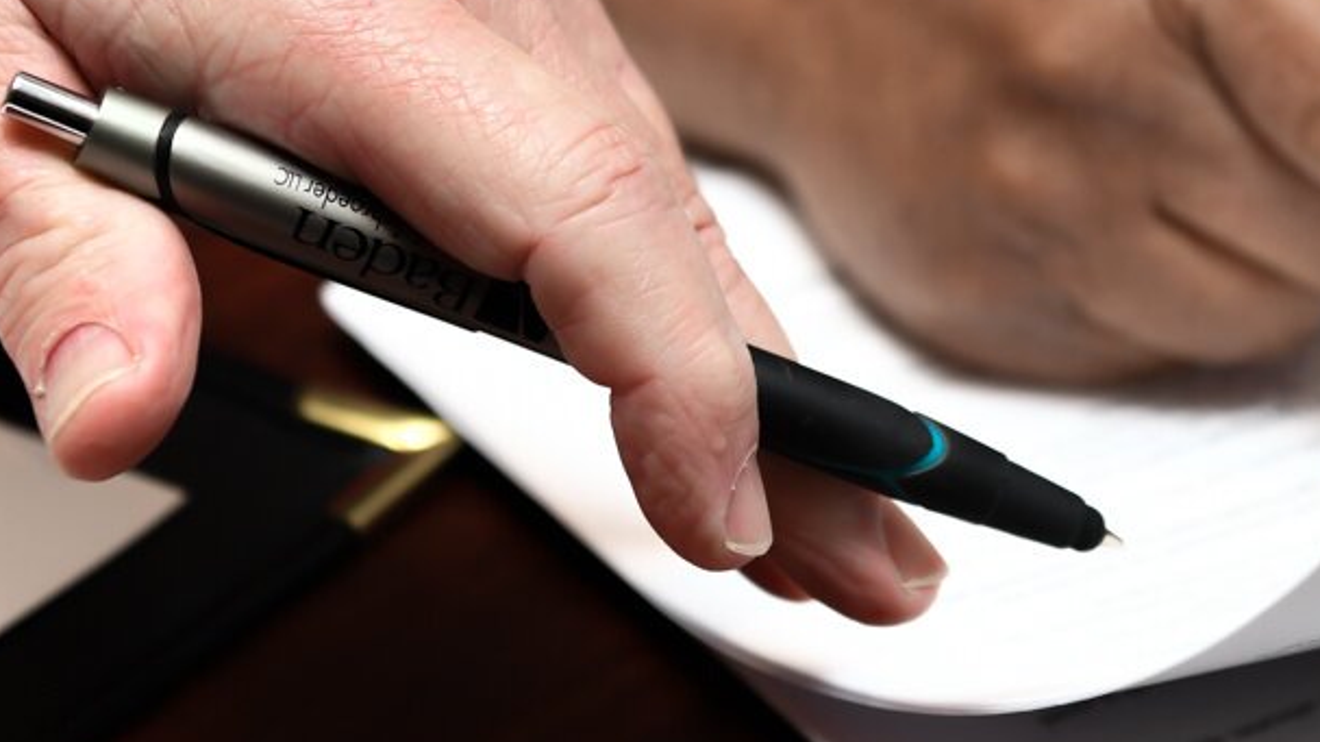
longest dimension the black pen with teal accent at x=481, y=303
roughly 5.0 inches
Could you estimate how far the black pen with teal accent at x=481, y=303 is from the camera?
roughly 17.2 inches
